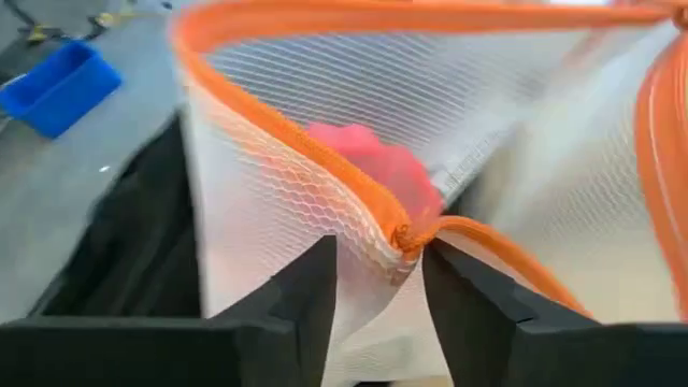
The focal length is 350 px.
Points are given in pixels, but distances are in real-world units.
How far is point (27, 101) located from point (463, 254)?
2.910 metres
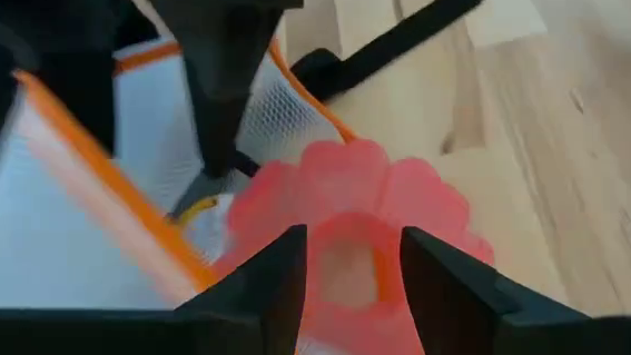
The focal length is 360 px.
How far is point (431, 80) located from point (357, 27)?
0.088 metres
